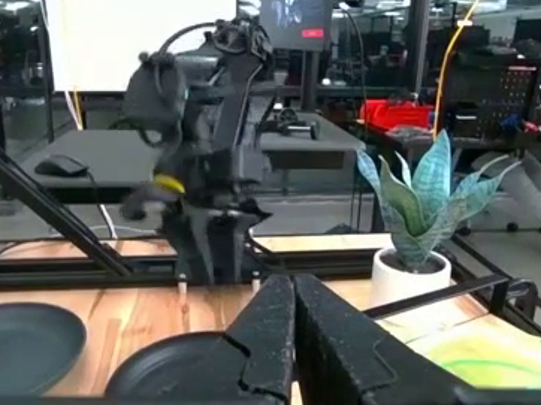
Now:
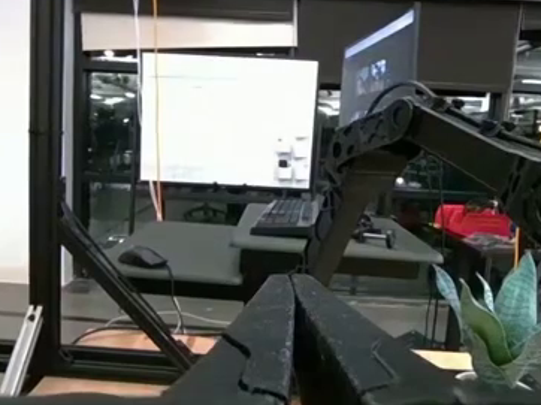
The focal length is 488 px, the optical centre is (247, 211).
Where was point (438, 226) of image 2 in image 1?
[362, 121]
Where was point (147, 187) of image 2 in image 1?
[63, 98]
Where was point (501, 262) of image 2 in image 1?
[420, 150]
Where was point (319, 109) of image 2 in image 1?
[241, 9]
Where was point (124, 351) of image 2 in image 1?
[50, 261]
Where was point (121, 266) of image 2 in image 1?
[39, 177]
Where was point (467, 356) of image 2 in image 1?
[387, 235]
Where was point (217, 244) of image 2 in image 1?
[141, 148]
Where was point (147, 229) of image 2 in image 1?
[64, 138]
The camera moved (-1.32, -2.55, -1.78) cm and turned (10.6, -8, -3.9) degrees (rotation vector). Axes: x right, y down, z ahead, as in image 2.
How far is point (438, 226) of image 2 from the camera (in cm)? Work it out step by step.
In image 1: (362, 121)
Lens distortion: small
Without the rotation = (362, 121) rotated by (-10.6, 8, 3.9) degrees = (438, 221)
Shift in y = 221 - 226 = -5 px, too small to triangulate
Depth ≈ 276.9 cm
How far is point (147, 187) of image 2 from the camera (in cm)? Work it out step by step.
In image 1: (63, 98)
Lens distortion: small
Without the rotation = (63, 98) rotated by (-10.6, 8, 3.9) degrees = (146, 184)
Shift in y = 184 - 187 = -3 px, too small to triangulate
Depth ≈ 356.7 cm
